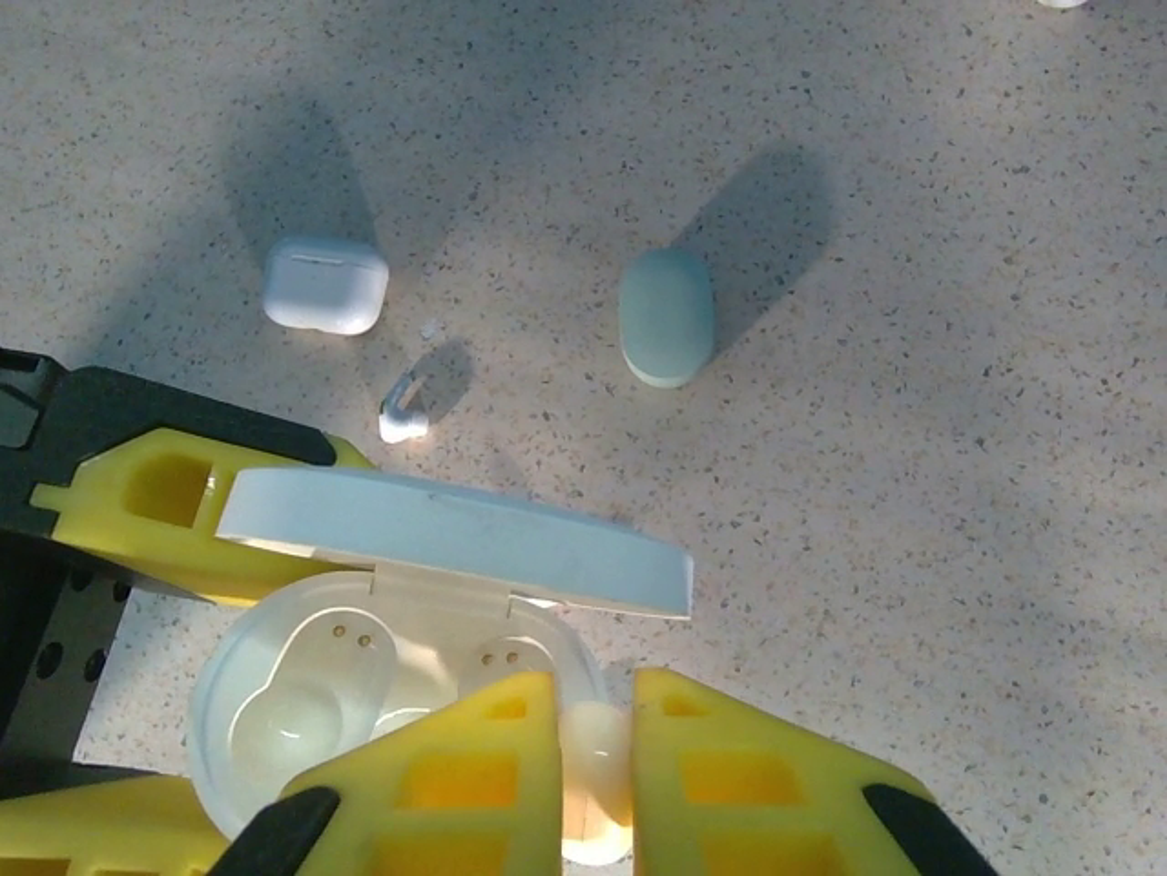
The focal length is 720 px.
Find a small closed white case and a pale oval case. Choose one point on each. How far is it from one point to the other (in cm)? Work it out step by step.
Small closed white case: pixel (325, 285), depth ≈ 33.1 cm
Pale oval case: pixel (666, 316), depth ≈ 30.4 cm
Offset in the image plane ≈ 15.7 cm
Depth offset = 33.1 − 30.4 = 2.7 cm
Distance = √(offset in the image plane² + depth offset²) = √(15.7² + 2.7²) = 15.9 cm
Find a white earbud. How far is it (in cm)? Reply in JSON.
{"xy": [600, 787], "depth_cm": 8.0}
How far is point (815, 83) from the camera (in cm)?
34.1
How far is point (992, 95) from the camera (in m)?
0.33
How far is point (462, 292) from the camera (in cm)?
34.5
